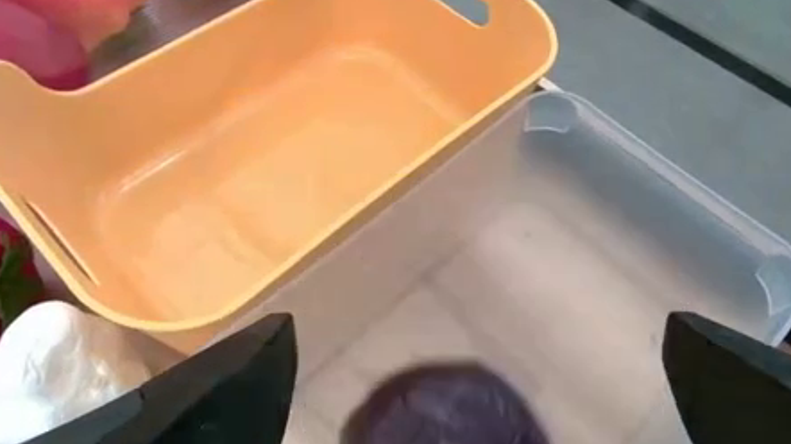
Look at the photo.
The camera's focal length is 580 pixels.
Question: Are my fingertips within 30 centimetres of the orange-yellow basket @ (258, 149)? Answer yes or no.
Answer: Yes

